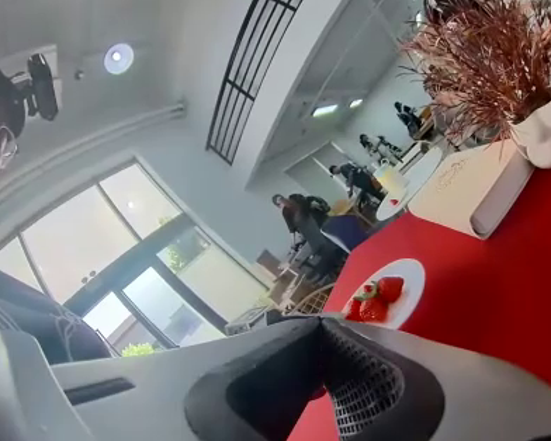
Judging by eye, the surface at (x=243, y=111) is 348 cm from the camera.
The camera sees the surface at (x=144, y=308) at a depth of 285 cm.
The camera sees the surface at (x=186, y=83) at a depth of 372 cm.
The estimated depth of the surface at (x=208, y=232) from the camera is 366 cm.
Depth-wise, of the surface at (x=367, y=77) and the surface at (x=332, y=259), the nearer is the surface at (x=332, y=259).
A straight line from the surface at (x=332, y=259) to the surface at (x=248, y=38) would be 346 cm long.
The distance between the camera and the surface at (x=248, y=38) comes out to 268 cm.
